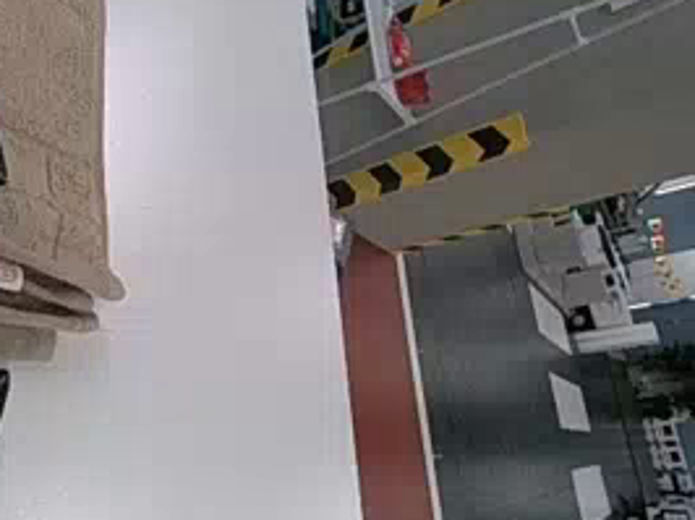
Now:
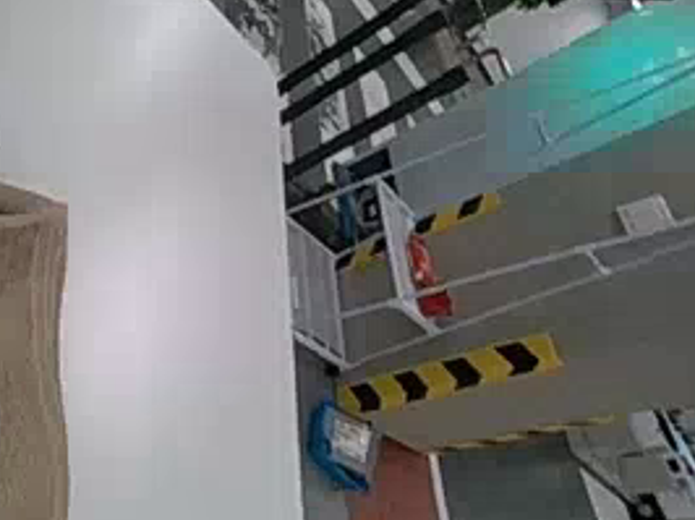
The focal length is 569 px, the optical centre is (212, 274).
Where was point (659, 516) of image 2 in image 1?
[590, 324]
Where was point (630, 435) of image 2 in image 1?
[577, 252]
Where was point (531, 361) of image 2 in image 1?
[502, 144]
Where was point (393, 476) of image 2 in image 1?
[364, 274]
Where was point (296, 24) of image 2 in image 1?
out of view
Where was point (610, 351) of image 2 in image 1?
[577, 128]
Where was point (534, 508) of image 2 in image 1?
[485, 311]
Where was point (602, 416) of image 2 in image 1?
[559, 204]
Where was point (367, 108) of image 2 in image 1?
out of view
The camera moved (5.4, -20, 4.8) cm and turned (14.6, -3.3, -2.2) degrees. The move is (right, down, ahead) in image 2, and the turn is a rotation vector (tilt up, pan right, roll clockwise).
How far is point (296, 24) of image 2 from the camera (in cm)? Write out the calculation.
In image 1: out of view, so can't triangulate
Depth ≈ 360.2 cm
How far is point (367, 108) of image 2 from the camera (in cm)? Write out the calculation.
In image 1: out of view, so can't triangulate
Depth ≈ 415.4 cm
